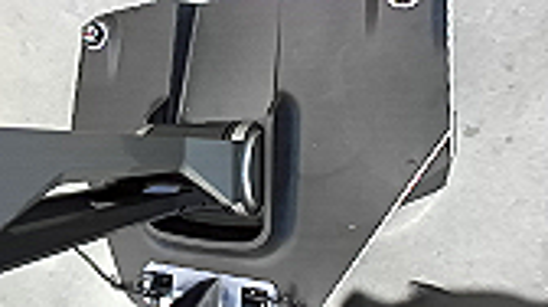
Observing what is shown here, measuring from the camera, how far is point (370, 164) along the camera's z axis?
38.2 cm

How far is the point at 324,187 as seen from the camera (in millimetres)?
391

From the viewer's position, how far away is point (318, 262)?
15.08 inches

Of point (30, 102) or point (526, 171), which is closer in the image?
point (526, 171)

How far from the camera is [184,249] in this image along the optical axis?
1.489 feet

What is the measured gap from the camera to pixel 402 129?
0.38 m

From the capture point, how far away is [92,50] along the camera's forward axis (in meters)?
0.56

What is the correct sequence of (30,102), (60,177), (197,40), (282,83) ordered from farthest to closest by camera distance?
1. (30,102)
2. (197,40)
3. (282,83)
4. (60,177)

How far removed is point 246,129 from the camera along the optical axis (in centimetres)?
35.6

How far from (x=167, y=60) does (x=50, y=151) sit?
0.38 metres

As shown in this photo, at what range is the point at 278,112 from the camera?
15.96 inches

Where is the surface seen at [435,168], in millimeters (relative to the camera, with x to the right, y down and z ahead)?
(206, 19, 374)

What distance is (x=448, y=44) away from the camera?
36.9 centimetres

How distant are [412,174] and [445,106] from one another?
0.09 meters

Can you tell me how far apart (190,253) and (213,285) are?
0.213 ft

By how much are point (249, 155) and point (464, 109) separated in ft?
1.65

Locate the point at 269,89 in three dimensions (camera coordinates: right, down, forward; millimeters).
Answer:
(-7, -101, 468)

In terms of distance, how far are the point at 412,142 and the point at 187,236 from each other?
0.34m

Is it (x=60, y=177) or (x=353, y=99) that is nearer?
(x=60, y=177)

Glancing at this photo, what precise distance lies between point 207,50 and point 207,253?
34.6cm

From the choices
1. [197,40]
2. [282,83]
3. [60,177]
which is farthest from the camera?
[197,40]

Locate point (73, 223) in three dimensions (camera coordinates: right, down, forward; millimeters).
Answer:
(-133, 47, 196)

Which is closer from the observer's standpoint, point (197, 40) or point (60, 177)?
point (60, 177)
